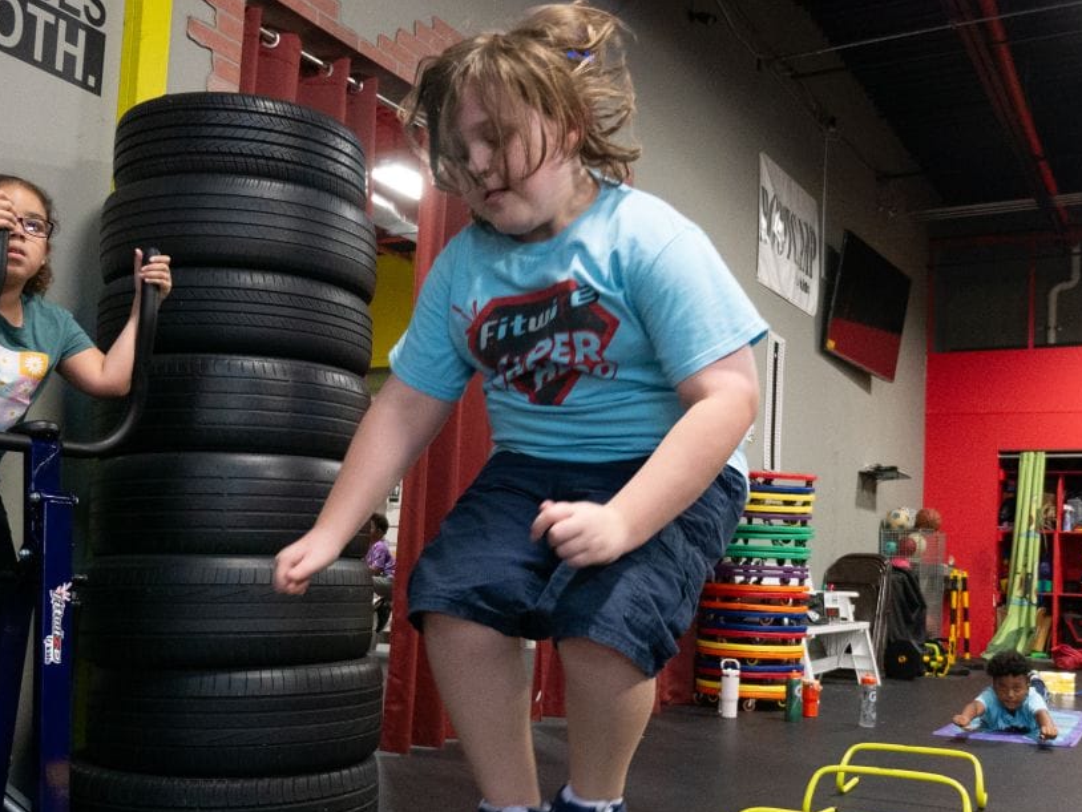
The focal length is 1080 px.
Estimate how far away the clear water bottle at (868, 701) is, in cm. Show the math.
Edges: (870, 674), (866, 728)
Actual size ≈ 27.5 cm
Apparent size = √((870 - 866)² + (728 - 674)²) = 54 px
Distance = focal length × actual size / apparent size = 1080 × 27.5 / 54 = 550.0 cm
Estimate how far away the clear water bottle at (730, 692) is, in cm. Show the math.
Edges: (731, 658), (727, 719)
Actual size ≈ 31.7 cm
Apparent size = √((731 - 727)² + (719 - 658)²) = 61 px
Distance = focal length × actual size / apparent size = 1080 × 31.7 / 61 = 561.2 cm
